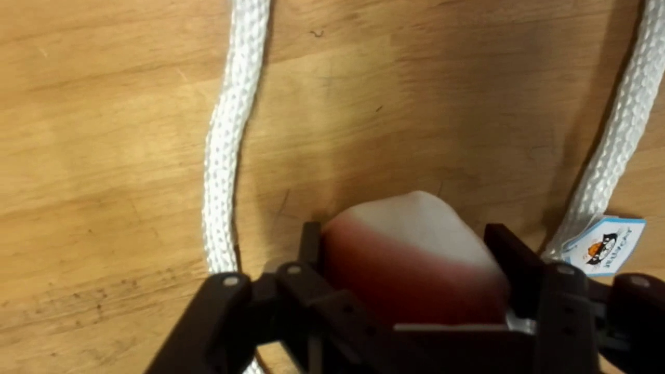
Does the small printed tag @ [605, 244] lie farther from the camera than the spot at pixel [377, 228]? yes
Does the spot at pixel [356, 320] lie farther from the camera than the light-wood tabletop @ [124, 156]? no
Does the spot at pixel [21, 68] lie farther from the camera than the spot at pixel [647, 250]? no
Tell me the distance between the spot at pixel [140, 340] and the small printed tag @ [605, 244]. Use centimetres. It comes to 23.9 centimeters.
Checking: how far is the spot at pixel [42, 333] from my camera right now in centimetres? About 19.8 centimeters from the camera.
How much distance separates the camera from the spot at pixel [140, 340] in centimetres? Roughly 20.1 centimeters from the viewpoint.
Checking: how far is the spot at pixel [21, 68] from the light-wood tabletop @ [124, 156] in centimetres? About 5.2 centimeters.
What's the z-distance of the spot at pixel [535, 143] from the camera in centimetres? About 17.5 centimeters.
